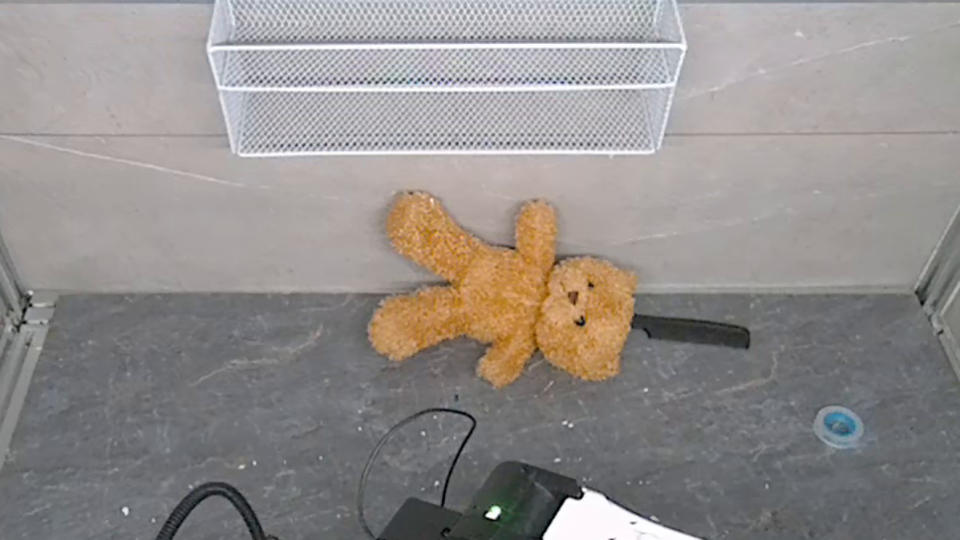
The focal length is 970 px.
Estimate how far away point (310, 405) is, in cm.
113.0
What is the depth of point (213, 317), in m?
1.213
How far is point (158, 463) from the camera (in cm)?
107.7
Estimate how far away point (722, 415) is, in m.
1.118
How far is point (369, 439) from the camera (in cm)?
109.7
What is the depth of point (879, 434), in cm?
110.7
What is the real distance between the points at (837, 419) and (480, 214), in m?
0.476
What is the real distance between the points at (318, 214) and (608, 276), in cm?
35.7
